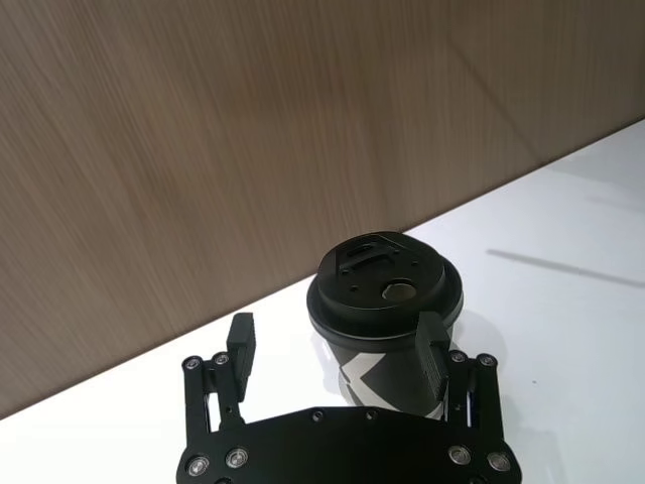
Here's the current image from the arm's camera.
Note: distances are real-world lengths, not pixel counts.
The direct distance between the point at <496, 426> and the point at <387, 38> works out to 347 mm.
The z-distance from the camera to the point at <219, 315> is 398 mm.
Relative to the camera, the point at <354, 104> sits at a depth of 376 mm.
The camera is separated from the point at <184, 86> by 309 mm.
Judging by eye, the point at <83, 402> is 327 mm from the camera.
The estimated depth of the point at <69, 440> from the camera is 291 mm.
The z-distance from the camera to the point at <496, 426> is 121 mm.
